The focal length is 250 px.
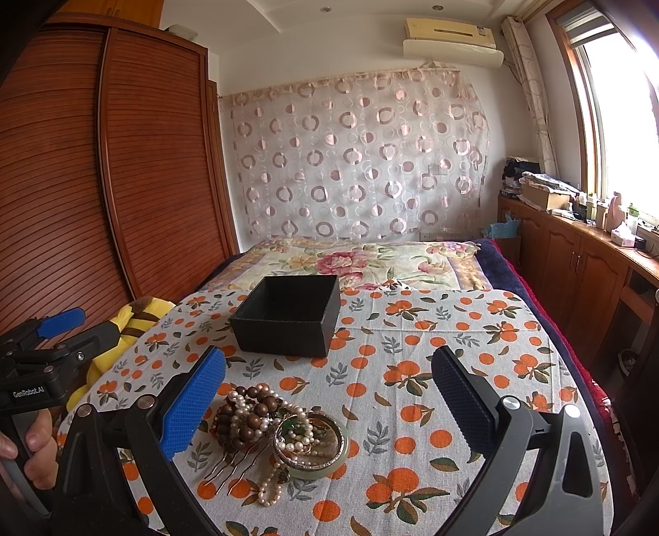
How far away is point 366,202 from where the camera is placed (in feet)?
6.89

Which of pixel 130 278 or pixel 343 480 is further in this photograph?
pixel 130 278

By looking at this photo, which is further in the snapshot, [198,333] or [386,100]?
[386,100]

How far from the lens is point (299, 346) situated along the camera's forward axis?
0.31 m

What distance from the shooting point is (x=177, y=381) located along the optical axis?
0.250 feet

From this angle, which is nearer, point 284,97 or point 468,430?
point 468,430

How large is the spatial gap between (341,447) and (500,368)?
208 mm

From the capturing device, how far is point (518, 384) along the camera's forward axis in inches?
8.33

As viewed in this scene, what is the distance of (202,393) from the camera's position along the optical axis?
8.5 cm

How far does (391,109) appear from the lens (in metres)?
1.70

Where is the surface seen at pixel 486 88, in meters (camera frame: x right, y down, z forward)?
(1.357, -1.627, 1.397)

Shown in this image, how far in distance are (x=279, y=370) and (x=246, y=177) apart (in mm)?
2283

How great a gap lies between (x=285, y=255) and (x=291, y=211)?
96.5 centimetres

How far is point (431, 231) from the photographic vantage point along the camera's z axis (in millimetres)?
2069

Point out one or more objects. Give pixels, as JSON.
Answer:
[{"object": "pale green bangle", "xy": [313, 447]}]

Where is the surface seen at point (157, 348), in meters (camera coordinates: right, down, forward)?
(-0.292, 0.120, 0.350)

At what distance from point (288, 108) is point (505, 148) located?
194.6 cm

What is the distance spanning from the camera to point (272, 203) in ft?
7.40
